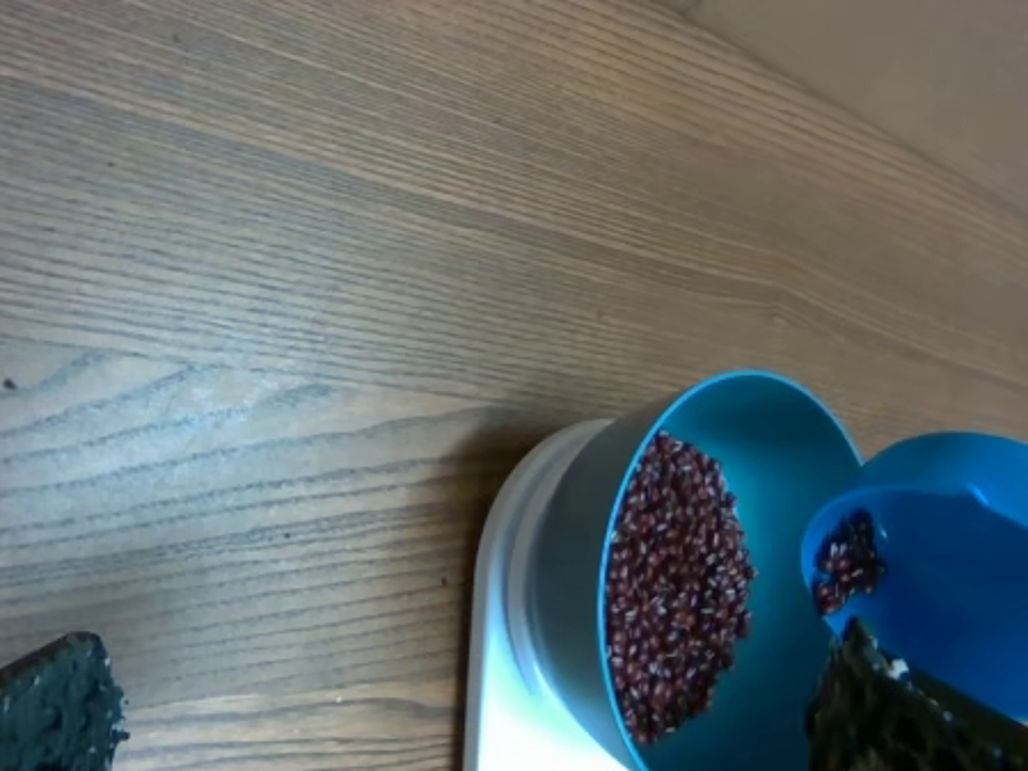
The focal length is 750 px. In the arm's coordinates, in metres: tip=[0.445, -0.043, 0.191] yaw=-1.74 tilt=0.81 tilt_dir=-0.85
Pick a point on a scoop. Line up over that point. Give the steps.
Scoop: at (1003, 561)
Where the gripper would land: (164, 576)
Gap right in the picture ≈ 0.189 m
Gap up in the picture ≈ 0.008 m
Picture right, in the arm's axes = (cos(yaw), sin(yaw)) = (cos(-1.74), sin(-1.74)) = (-0.168, -0.986)
Picture up, in the arm's axes = (-sin(yaw), cos(yaw)) = (0.986, -0.168)
Move = gap right × picture right + gap up × picture up = 0.189 × (-0.168, -0.986) + 0.008 × (0.986, -0.168) = (-0.024, -0.188) m
Goal = tip + move = (0.445, -0.043) + (-0.024, -0.188) = (0.421, -0.231) m
Distance to move = √((-0.024)² + (-0.188)²) = 0.190 m
Lined up before moving (within 0.02 m)? 0.190 ≥ 0.02, so no
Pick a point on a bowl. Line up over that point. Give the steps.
Bowl: at (754, 435)
Where the gripper would land: (164, 576)
Gap right in the picture ≈ 0.228 m
Gap up in the picture ≈ 0.058 m
Picture right, in the arm's axes = (cos(yaw), sin(yaw)) = (cos(-1.74), sin(-1.74)) = (-0.168, -0.986)
Picture up, in the arm's axes = (-sin(yaw), cos(yaw)) = (0.986, -0.168)
Move = gap right × picture right + gap up × picture up = 0.228 × (-0.168, -0.986) + 0.058 × (0.986, -0.168) = (0.019, -0.235) m
Goal = tip + move = (0.445, -0.043) + (0.019, -0.235) = (0.464, -0.278) m
Distance to move = √(0.019² + (-0.235)²) = 0.236 m
Lined up before moving (within 0.02 m)? 0.236 ≥ 0.02, so no
